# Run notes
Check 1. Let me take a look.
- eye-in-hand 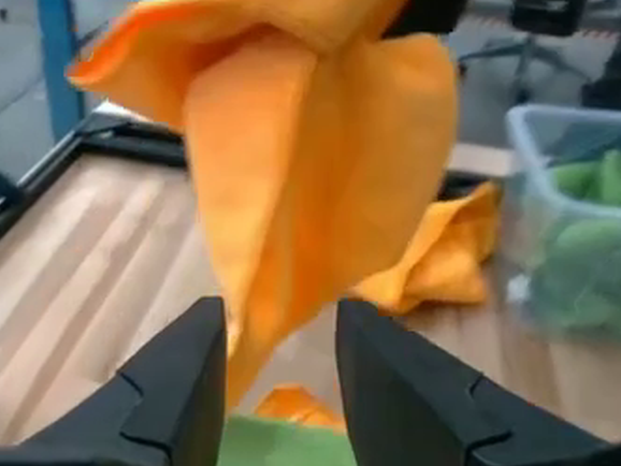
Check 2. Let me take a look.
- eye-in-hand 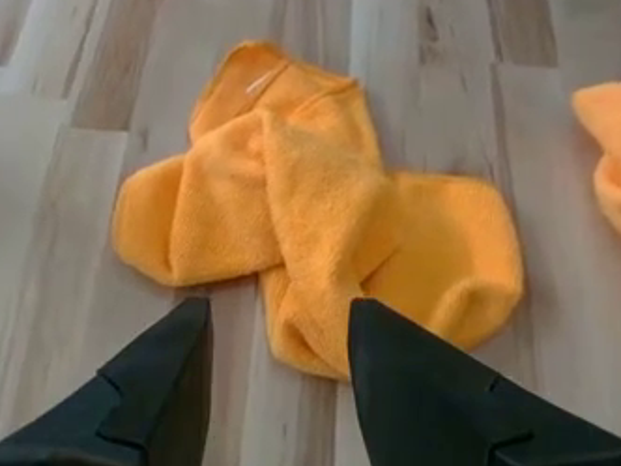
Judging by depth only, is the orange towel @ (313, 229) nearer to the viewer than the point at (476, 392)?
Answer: No.
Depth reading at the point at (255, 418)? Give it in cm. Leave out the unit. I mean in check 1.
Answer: 38
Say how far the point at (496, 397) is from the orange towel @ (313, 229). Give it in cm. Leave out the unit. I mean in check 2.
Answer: 22
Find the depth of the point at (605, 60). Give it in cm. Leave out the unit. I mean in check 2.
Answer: 41
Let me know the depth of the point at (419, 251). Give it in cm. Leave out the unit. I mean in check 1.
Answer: 59
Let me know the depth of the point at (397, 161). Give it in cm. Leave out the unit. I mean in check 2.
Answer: 37
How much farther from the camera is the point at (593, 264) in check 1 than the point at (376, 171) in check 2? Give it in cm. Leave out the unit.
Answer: 21
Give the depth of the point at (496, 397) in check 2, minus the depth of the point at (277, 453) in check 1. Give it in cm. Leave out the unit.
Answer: -30
